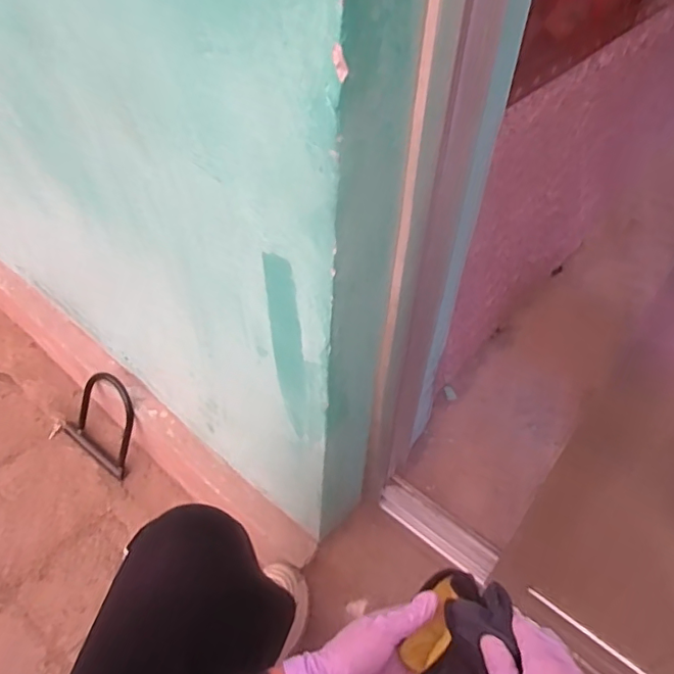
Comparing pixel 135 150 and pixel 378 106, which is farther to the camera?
pixel 135 150

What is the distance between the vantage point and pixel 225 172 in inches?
20.78

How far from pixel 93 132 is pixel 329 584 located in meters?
0.73

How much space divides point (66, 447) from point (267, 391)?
0.70m

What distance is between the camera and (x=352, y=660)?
0.45 m

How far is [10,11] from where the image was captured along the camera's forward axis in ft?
2.07

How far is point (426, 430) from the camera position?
42.67 inches

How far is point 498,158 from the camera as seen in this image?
2.644 feet

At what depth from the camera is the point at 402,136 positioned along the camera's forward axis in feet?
1.56

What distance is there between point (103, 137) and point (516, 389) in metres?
0.89

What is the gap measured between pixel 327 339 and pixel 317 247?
0.11 metres

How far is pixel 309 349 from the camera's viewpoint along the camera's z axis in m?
0.60

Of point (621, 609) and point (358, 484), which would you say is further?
point (358, 484)

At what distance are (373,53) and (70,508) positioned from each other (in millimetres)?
1035

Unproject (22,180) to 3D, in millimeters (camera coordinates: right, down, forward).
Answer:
(-506, -253, 924)

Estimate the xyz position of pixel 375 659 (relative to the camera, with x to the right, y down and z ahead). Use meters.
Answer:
(0.030, 0.254, 0.452)

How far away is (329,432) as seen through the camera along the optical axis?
70.1 cm

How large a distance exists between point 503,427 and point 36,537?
0.90 meters

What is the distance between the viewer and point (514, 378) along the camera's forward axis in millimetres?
1194

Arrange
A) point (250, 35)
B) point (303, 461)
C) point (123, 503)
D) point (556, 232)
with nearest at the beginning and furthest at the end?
point (250, 35)
point (303, 461)
point (123, 503)
point (556, 232)

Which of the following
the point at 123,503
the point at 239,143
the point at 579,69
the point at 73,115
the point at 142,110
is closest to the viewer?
the point at 239,143

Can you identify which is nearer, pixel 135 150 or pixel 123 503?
pixel 135 150

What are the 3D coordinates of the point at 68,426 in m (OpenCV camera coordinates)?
(-0.566, 0.189, 1.211)
